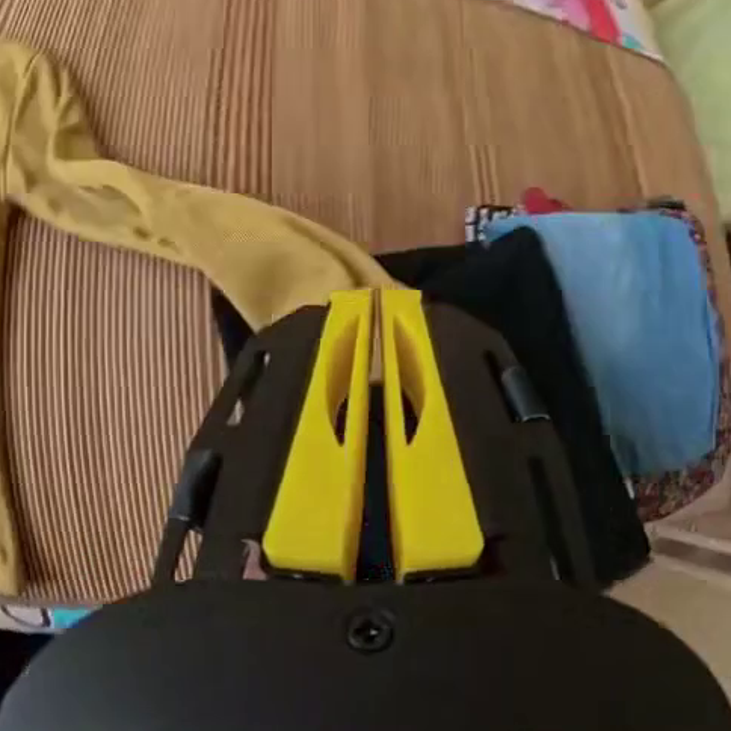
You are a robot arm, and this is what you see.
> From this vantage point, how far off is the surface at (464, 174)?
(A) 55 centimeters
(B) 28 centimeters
A
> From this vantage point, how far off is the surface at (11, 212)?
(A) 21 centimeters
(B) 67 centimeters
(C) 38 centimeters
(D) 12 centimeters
C
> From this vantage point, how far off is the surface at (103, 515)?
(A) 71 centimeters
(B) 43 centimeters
B
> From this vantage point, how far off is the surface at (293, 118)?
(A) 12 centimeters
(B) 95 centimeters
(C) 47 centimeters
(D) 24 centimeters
C
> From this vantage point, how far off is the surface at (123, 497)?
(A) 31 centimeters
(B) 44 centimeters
B
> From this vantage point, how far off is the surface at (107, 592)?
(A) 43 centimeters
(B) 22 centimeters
A
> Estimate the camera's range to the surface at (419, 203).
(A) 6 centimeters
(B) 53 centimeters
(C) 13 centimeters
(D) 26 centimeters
B
